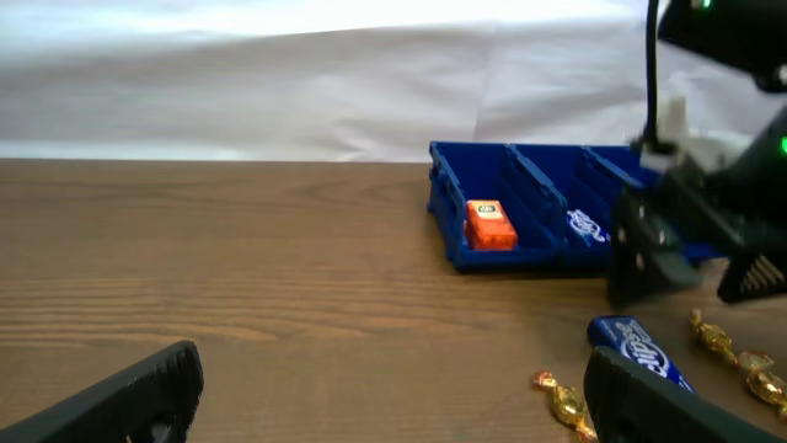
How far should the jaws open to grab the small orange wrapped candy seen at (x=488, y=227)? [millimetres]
~47 mm
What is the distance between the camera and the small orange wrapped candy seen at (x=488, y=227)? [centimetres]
~39.5 cm
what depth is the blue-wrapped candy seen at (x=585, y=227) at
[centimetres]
~43.6 cm
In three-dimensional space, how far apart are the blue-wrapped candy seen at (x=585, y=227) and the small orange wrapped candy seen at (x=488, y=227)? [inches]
~4.9 in
